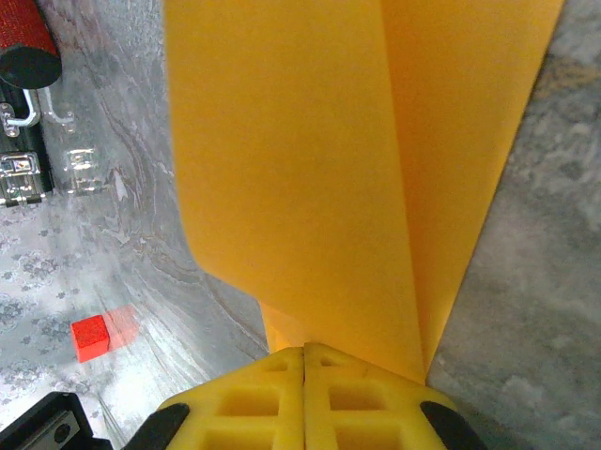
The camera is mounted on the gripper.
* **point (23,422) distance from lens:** 123 mm
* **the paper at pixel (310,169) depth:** 76 mm
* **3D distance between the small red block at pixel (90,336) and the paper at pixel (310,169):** 396 mm
